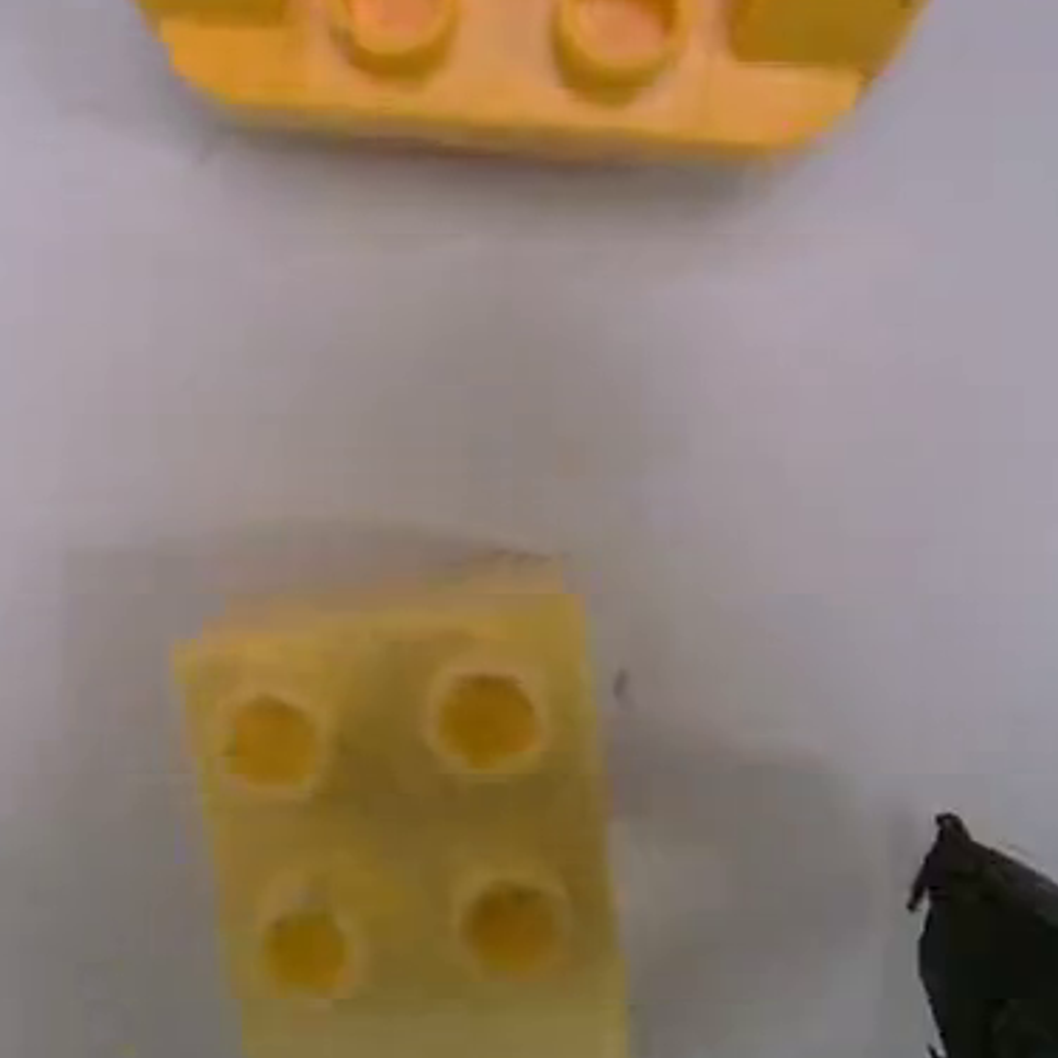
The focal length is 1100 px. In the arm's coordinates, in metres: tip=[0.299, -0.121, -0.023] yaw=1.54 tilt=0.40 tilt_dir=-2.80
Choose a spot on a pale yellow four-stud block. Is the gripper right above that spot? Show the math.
Pale yellow four-stud block: at (403, 814)
Going straight down, the gripper lands at: (406, 913)
Gap right in the picture ≈ 0.002 m
Gap up in the picture ≈ 0.012 m
Picture right, in the arm's axes = (cos(yaw), sin(yaw)) = (cos(1.54), sin(1.54)) = (0.031, 1.000)
Picture up, in the arm's axes = (-sin(yaw), cos(yaw)) = (-1.000, 0.031)
Move = gap right × picture right + gap up × picture up = 0.002 × (0.031, 1.000) + 0.012 × (-1.000, 0.031) = (-0.012, 0.002) m
Target = tip + move = (0.299, -0.121) + (-0.012, 0.002) = (0.287, -0.119) m
Length of the move = √((-0.012)² + 0.002²) = 0.012 m
Lined up (within 0.02 m)? 0.012 < 0.02, so yes
